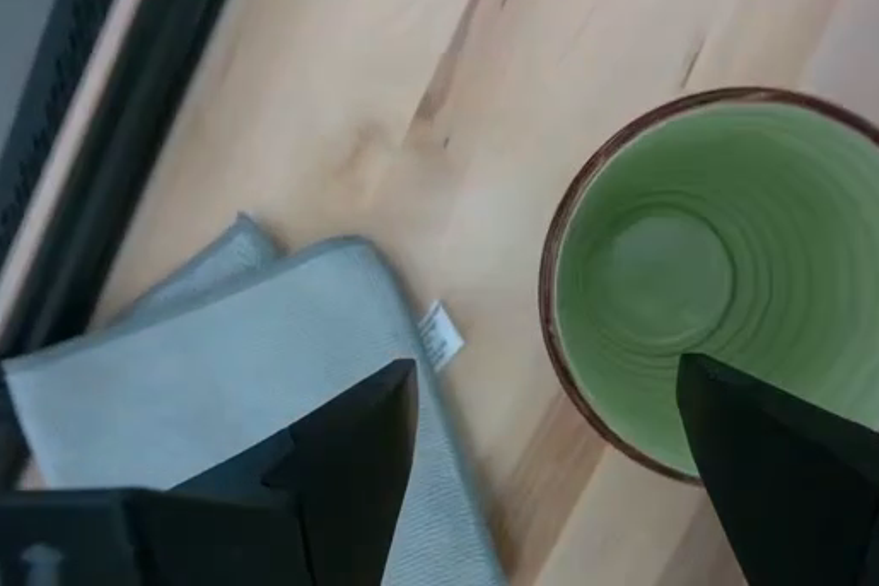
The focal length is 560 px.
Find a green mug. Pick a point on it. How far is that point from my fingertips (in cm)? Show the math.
Where the fingertips would meet: at (545, 380), depth ≈ 11.0 cm
Green mug: at (832, 246), depth ≈ 14.3 cm
Ahead = object depth − fingertip depth = 14.3 − 11.0 = 3.3 cm
Right of the fingertips ≈ 7.8 cm
Down from the fingertips ≈ -2.9 cm
Straight-line distance = √(ahead² + right² + down²) = √(3.3² + 7.8² + (-2.9)²) = 9.0 cm
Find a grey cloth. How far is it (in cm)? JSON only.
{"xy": [152, 397], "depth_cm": 22.6}
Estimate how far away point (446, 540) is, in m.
0.218
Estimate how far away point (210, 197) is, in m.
0.239
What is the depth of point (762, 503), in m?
0.078
